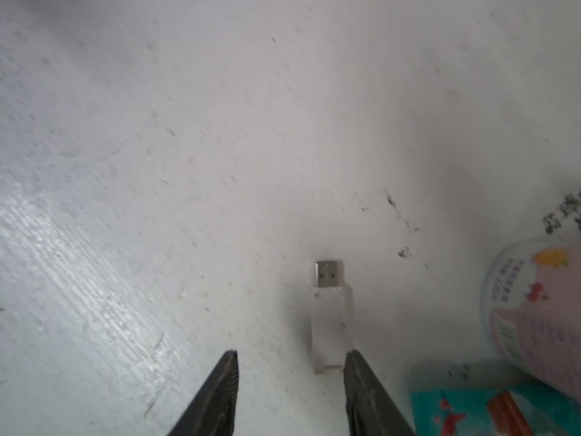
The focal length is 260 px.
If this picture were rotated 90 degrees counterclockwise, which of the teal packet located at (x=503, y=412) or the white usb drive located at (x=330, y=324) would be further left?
the white usb drive
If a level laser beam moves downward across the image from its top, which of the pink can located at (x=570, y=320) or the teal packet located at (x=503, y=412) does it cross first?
the pink can
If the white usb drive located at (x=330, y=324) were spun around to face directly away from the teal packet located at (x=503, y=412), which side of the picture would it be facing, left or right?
left
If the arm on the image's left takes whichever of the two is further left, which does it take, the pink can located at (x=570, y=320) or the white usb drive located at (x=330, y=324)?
the white usb drive
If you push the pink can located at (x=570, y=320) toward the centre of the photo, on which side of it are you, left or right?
right
